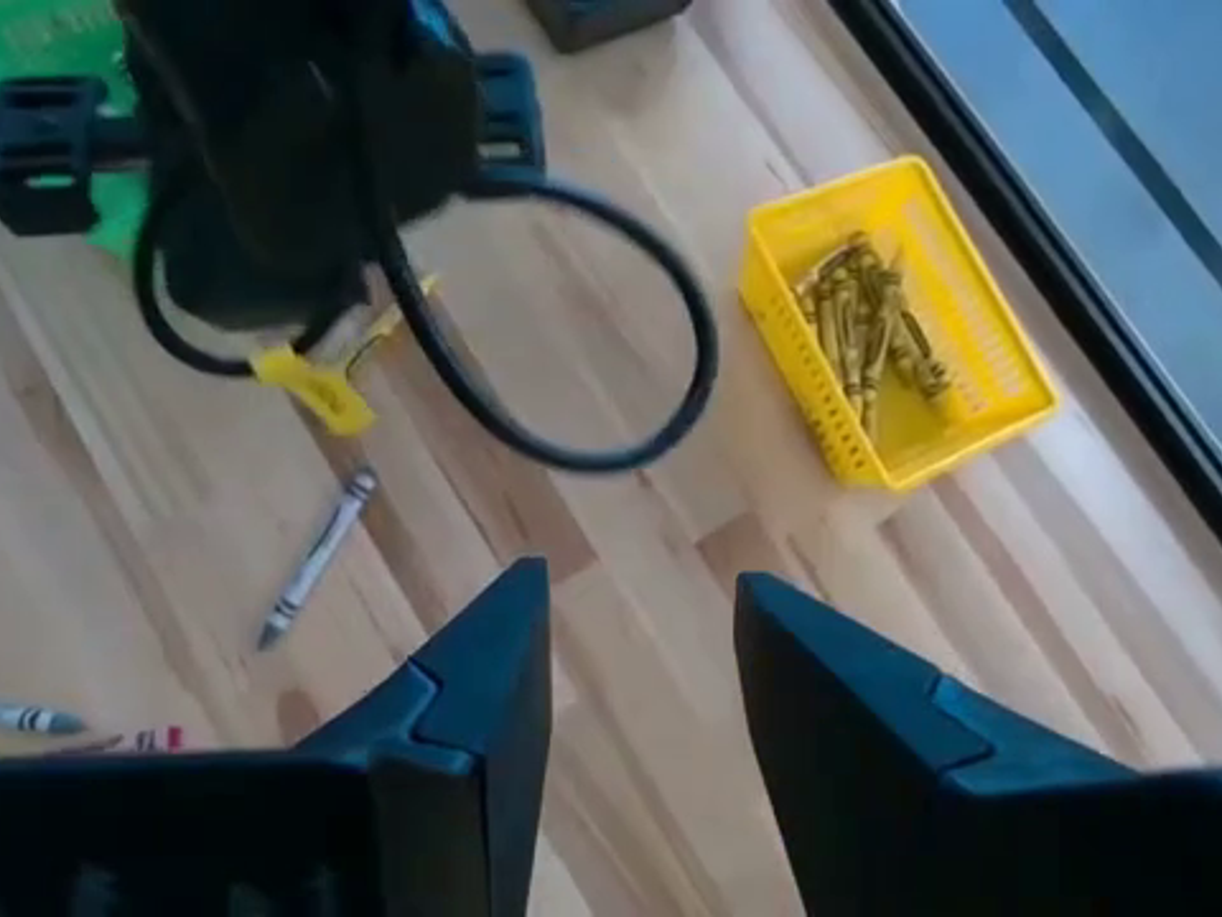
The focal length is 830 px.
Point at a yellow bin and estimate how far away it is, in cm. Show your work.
Location: (884, 202)
Edges: (784, 375), (985, 270)
Apparent span = sqrt((985 - 784)^2 + (375 - 270)^2) = 227 px
Real span: about 11.6 cm
Distance from the camera = focal length * real span / apparent span = 830 * 11.6 / 227 = 42.4 cm
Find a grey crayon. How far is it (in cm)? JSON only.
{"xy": [357, 492], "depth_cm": 38.6}
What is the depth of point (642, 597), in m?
0.404
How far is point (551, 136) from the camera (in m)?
0.459
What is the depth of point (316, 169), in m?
0.179
